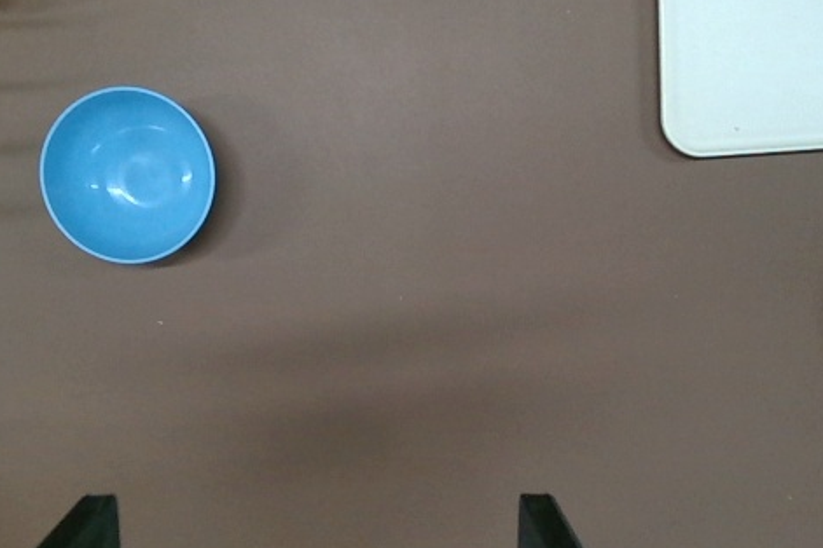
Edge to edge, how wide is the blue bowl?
13.0 centimeters
